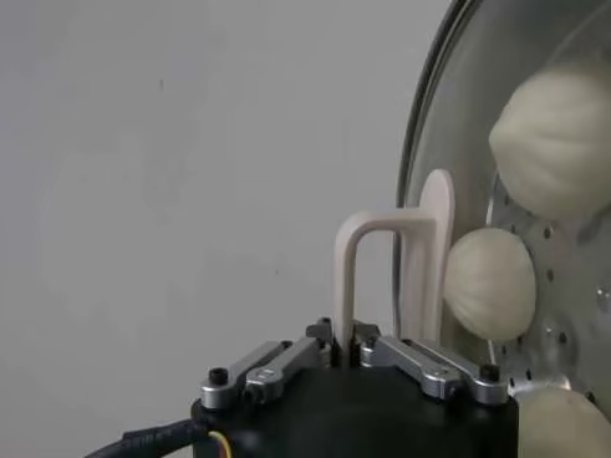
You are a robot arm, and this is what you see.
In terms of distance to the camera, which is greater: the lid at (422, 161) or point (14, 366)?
Point (14, 366)
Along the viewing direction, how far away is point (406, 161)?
~29.0 cm
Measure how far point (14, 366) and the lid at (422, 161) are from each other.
~58.2 cm
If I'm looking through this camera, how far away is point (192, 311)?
~53.6 cm
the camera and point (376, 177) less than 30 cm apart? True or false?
False
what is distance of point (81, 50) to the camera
~46.5 cm
